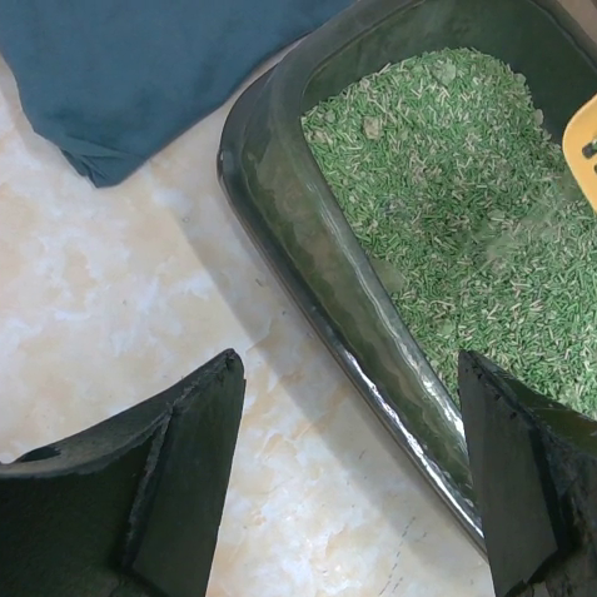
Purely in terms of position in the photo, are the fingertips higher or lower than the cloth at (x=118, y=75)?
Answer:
lower
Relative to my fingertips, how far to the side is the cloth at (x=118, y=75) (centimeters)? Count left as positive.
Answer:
+14.1
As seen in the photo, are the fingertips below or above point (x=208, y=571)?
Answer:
above
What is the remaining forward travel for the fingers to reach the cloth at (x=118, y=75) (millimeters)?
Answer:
208
